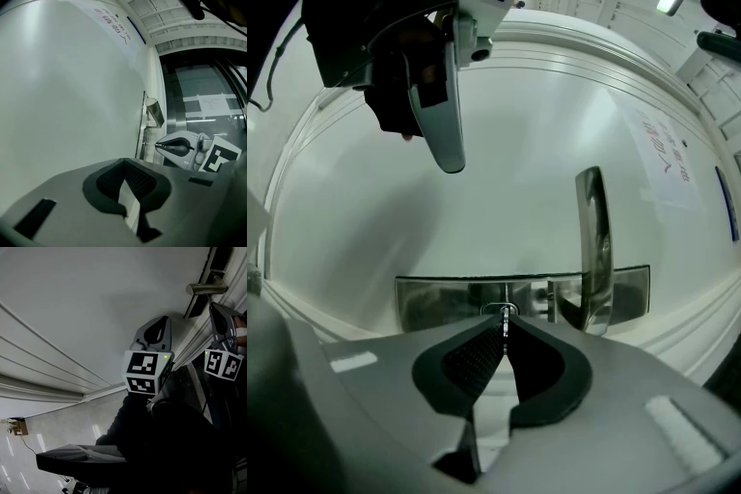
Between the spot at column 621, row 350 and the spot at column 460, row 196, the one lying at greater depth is the spot at column 460, row 196.
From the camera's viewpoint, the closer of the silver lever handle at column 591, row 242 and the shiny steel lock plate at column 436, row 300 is the silver lever handle.
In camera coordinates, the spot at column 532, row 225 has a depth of 159 mm.
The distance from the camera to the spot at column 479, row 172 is 171 mm.
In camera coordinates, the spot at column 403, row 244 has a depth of 172 mm.
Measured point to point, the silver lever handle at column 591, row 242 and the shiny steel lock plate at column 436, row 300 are 160 mm apart.
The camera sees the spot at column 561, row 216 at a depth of 156 mm.
